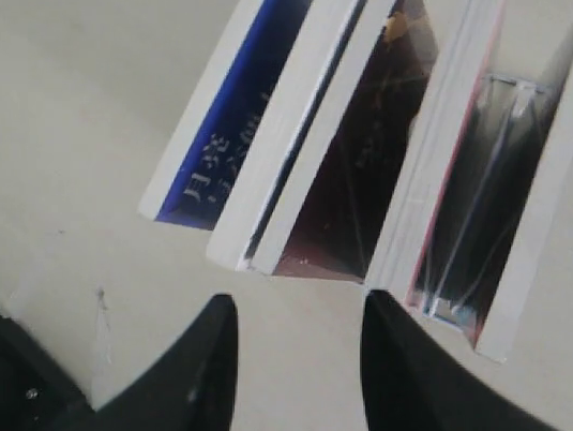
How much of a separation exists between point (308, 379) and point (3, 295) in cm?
31.4

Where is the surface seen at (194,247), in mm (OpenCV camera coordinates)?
(-81, 28, 468)

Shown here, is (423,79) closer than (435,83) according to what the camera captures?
No

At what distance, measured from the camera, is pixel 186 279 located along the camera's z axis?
467 millimetres

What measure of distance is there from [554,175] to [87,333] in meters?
0.431

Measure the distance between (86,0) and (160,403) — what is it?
54.3 cm

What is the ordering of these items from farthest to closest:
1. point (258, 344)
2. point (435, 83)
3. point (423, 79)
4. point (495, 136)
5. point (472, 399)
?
point (258, 344), point (495, 136), point (423, 79), point (435, 83), point (472, 399)

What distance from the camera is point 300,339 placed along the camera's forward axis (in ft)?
1.413

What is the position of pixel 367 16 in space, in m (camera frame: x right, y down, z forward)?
(0.034, -0.084, 0.219)

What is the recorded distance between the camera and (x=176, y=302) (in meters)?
0.468

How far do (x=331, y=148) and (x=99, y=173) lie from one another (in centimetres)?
34.6

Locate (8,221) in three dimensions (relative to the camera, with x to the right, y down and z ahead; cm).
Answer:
(-27.5, 0.5, 53.5)

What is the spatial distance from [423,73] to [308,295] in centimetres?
21.2

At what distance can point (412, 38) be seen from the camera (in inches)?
9.77

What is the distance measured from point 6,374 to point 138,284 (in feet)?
0.424

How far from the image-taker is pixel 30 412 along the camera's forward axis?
468 mm

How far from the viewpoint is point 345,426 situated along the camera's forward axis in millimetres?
414

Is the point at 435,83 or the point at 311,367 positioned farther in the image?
the point at 311,367

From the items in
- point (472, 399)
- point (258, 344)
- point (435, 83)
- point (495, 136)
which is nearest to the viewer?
point (472, 399)

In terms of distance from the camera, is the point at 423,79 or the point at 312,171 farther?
the point at 423,79

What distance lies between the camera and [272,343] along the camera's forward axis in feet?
1.435

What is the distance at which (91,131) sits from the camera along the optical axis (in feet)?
1.681

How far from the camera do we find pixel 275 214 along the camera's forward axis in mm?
223
